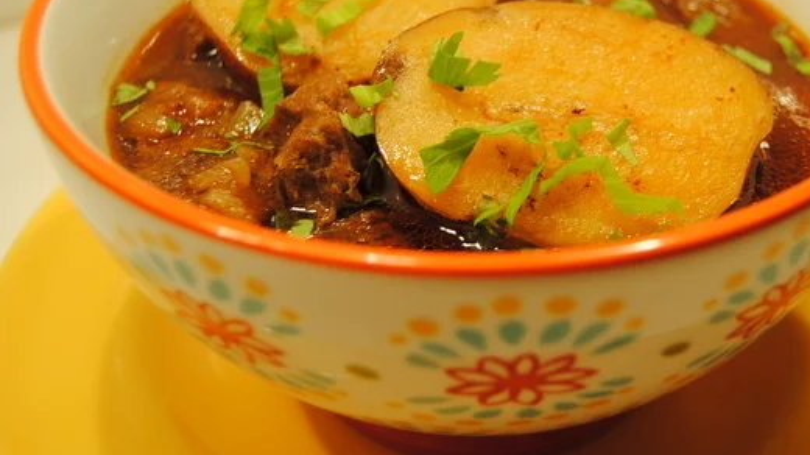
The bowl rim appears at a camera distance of 216 millimeters.
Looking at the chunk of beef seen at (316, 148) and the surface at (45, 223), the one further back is the surface at (45, 223).
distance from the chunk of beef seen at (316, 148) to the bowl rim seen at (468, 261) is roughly 71 millimeters
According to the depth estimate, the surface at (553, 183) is 257 millimeters from the camera.
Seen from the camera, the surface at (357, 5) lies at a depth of 312 millimeters.
